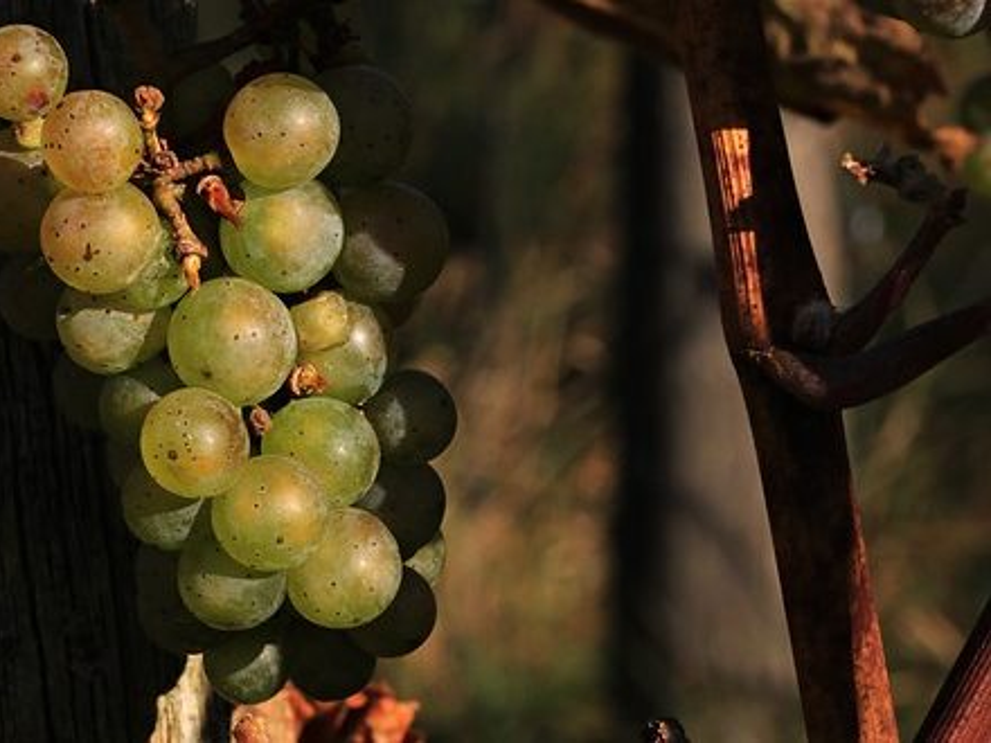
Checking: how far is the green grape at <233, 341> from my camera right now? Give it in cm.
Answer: 37.8 cm, roughly.
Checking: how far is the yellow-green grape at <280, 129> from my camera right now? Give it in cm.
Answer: 37.9 cm, roughly.
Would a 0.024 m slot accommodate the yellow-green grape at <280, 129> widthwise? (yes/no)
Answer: Yes.
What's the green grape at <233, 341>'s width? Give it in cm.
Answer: 1.4 cm
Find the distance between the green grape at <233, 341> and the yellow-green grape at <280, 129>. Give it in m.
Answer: approx 0.024 m
